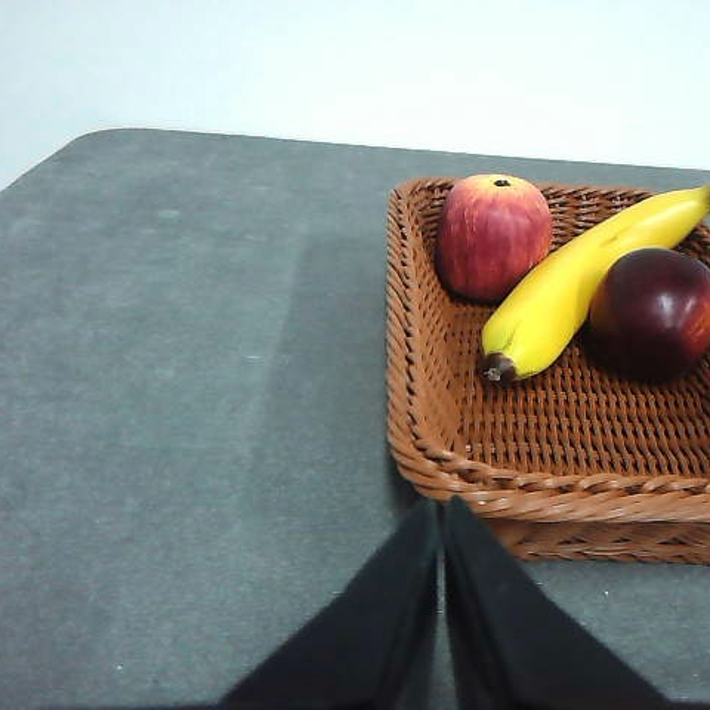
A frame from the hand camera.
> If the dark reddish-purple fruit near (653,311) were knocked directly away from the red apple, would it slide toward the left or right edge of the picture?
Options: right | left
right
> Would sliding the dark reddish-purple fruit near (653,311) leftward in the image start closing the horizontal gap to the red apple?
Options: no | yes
yes
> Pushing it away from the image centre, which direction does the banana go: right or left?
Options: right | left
right
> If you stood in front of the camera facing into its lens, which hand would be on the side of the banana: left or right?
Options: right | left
left
